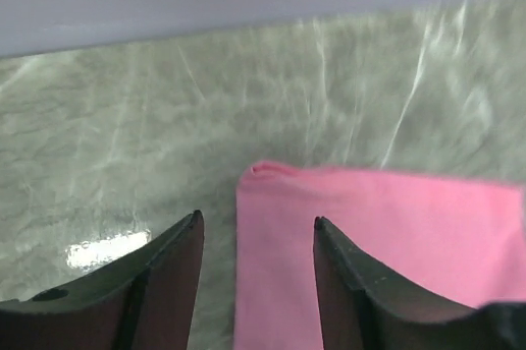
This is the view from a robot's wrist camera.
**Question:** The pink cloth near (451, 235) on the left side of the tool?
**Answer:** No

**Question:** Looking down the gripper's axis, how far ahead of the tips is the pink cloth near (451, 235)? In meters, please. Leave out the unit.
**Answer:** 0.050

